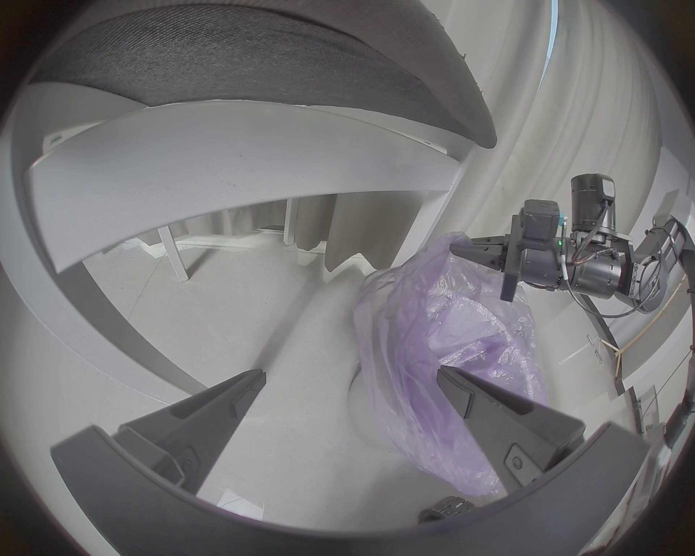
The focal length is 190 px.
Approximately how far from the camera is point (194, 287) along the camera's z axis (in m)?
0.394

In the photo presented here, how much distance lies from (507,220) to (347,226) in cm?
44.7

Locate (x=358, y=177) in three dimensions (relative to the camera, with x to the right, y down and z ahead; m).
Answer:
(0.007, -0.060, 0.102)

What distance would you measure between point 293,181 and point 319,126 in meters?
0.026

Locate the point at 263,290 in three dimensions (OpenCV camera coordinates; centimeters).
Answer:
(-21.2, 2.8, 45.2)

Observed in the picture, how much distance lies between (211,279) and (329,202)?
372 mm

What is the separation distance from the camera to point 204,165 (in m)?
0.047

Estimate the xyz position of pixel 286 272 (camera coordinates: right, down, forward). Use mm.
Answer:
(-171, -19, 512)

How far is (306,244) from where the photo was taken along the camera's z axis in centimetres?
53.8

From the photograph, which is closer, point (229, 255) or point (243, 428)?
point (243, 428)

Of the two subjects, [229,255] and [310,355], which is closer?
[310,355]

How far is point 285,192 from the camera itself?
8.0cm

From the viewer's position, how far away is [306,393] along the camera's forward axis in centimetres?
31.6

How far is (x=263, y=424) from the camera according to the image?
25.7 cm

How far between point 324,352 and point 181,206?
38.1 cm

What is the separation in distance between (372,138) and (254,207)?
518 millimetres

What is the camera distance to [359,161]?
0.304 feet

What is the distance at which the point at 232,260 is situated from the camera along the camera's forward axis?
48.7 cm

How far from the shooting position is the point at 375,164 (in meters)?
0.102

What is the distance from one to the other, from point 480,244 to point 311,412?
1.242 ft

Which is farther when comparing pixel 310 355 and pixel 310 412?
pixel 310 355

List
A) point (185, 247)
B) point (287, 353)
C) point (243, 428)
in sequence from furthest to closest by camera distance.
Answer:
point (185, 247)
point (287, 353)
point (243, 428)

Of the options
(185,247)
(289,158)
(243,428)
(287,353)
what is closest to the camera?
(289,158)
